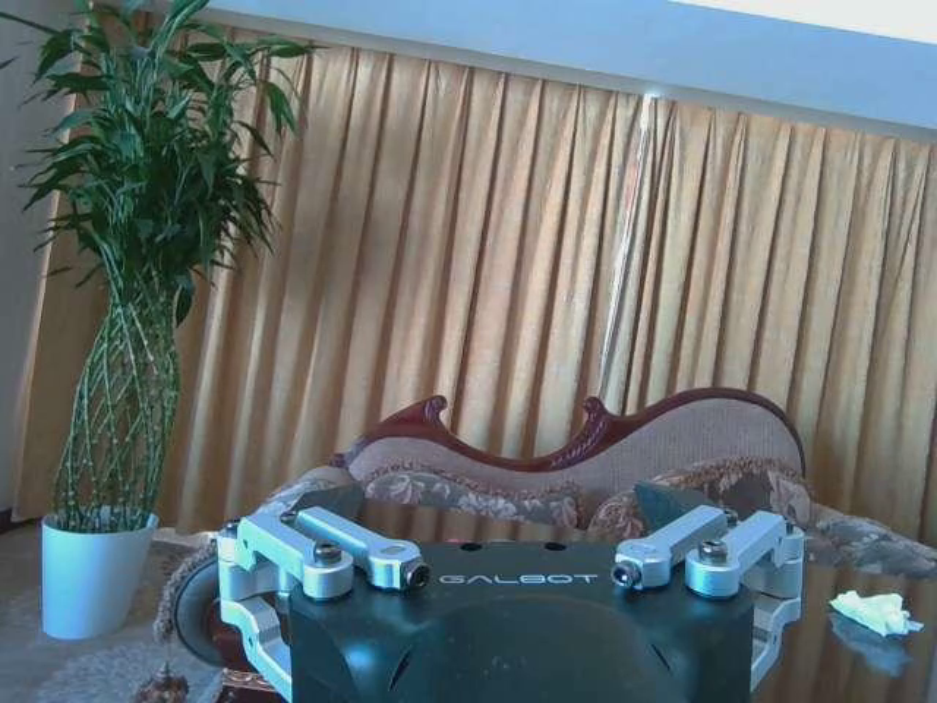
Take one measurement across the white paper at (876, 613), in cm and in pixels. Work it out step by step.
Real size ≈ 4.4 cm
Opposite edges: (875, 631), (878, 595)
Size in pixels = sqrt((878 - 875)^2 + (631 - 595)^2) = 36 px
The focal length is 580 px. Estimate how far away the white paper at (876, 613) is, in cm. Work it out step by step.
Depth = focal length * real size / size in pixels = 580 * 4.4 / 36 = 70.9 cm
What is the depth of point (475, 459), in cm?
205.4
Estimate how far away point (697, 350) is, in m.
2.68
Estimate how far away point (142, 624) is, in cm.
186.3
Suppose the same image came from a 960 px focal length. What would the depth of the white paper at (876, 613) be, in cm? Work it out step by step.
Depth = focal length * real size / size in pixels = 960 * 4.4 / 36 = 117.3 cm
